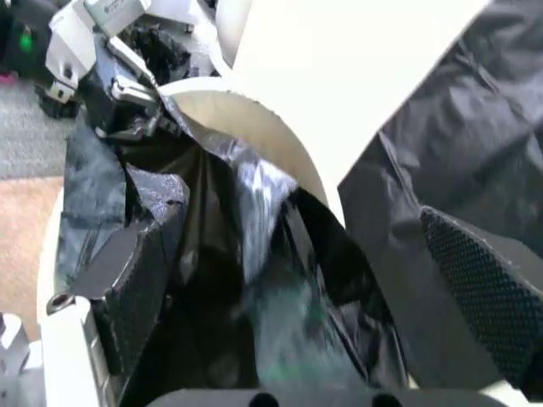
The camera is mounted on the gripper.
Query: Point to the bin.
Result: (271, 135)
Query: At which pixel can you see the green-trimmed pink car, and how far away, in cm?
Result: No green-trimmed pink car in this image.
